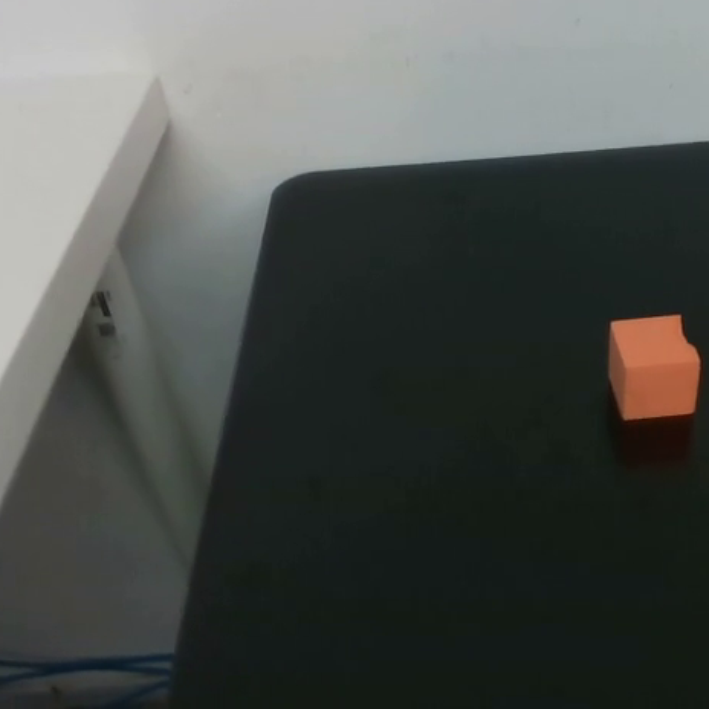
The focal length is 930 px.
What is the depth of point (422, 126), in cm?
77.3
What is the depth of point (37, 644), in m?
1.287
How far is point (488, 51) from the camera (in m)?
0.735
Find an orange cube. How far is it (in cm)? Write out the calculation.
Location: (656, 364)
Edge pixels: (649, 319), (659, 416)
Size in pixels = sqrt((659 - 649)**2 + (416 - 319)**2) = 98 px
Physical size ~ 5.5 cm
Depth = focal length * physical size / size in pixels = 930 * 5.5 / 98 = 52.2 cm
